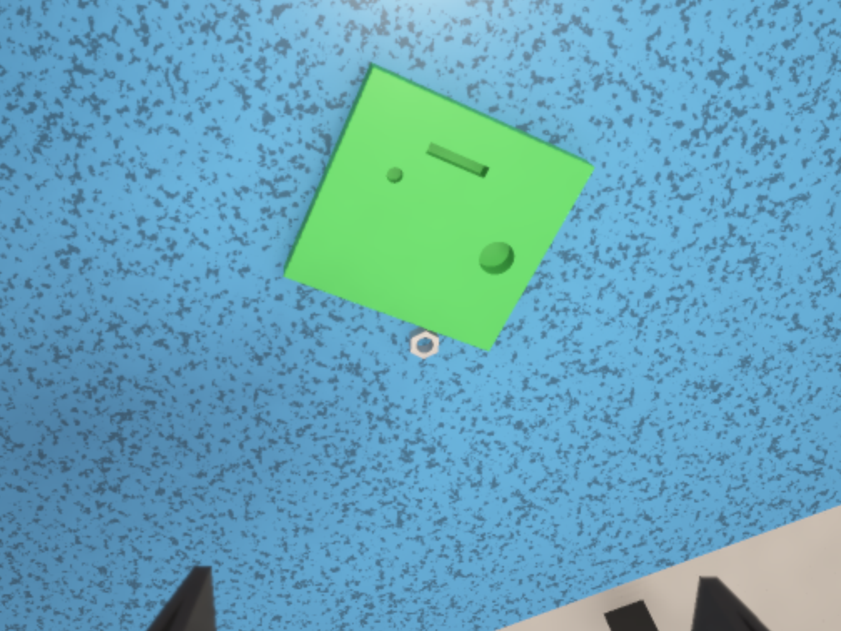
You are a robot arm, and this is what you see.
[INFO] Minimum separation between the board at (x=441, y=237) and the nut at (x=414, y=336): 0.4 centimetres
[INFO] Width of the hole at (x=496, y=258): 1.9 centimetres
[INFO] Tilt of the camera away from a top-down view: 29 deg
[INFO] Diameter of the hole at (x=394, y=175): 0.8 centimetres
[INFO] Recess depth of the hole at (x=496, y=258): 1.1 centimetres
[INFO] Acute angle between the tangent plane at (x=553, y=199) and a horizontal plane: 0 deg
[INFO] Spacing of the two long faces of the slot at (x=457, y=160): 0.6 centimetres
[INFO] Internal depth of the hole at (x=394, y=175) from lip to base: 0.6 centimetres
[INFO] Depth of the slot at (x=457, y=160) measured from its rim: 0.9 centimetres
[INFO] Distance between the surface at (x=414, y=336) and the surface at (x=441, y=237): 6.5 centimetres
